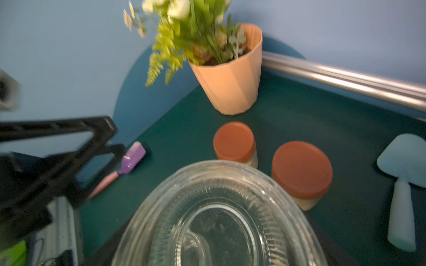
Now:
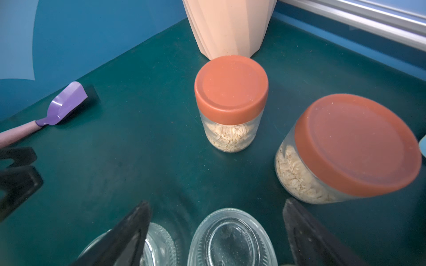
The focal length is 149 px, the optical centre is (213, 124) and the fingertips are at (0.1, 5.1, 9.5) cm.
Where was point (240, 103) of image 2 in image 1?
[239, 153]
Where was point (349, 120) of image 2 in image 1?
[296, 157]
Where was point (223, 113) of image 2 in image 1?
[230, 159]
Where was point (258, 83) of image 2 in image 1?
[247, 139]
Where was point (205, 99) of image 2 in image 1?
[219, 152]
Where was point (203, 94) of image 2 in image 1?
[218, 149]
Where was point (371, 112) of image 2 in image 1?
[308, 152]
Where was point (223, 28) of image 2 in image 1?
[227, 98]
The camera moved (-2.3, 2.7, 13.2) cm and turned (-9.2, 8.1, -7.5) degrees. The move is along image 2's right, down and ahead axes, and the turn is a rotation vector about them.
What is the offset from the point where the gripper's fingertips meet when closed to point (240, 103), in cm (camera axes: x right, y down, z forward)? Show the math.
Match in image 1: (239, 153)
Lens distortion: small, but non-square pixels can throw off triangulation
Depth ≈ 14.8 cm
Right of the camera ≈ 2.7 cm
Down from the camera ≈ -1.9 cm
Offset = (right, down, depth) − fingertips = (2.7, -1.9, 14.8) − (0.1, 5.1, 9.5) = (2.6, -7.0, 5.3) cm
If I closed now, would that point be between the fingertips? no
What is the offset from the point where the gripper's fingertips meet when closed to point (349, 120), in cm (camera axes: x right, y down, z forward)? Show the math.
Match in image 1: (296, 157)
Lens distortion: small
Corrected for the turn = (296, 157) rotated by (9.2, -8.1, 7.5) degrees = (266, 140)
Parallax in x = 266 − 349 = -83 px
Pixels from centre = 266 − 213 = 53 px
Depth = (focal length × move right − pixels from centre × move ahead) / parallax = (149 × (-2.3) − 53 × 13.2) / (-83) = (-342.7 − 699.6) / (-83) = -1042.3 / (-83) = 12.6 cm
Right of the camera = (x − centre x) × depth / focal length = (349 − 213) × 12.6 / 149 = 11.5 cm
Down from the camera = (y − centre y) × depth / focal length = (120 − 124) × 12.6 / 149 = -0.3 cm
Offset = (right, down, depth) − fingertips = (11.5, -0.3, 12.6) − (0.1, 5.1, 9.5) = (11.4, -5.4, 3.1) cm
If I closed now, would that point be between the fingertips? no
